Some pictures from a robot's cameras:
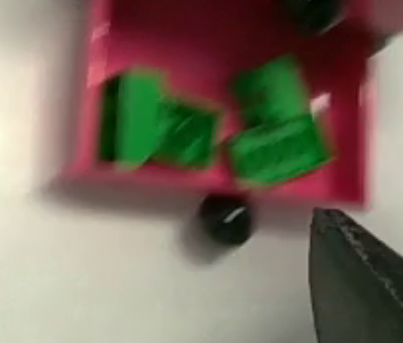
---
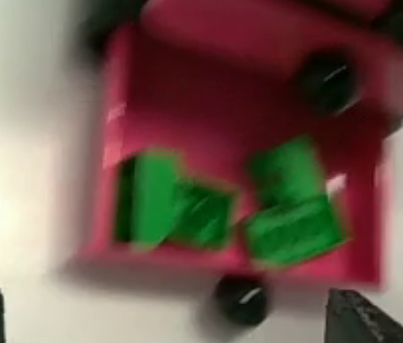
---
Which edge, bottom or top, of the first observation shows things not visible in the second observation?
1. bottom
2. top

1

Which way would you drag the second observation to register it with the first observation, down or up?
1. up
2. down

1

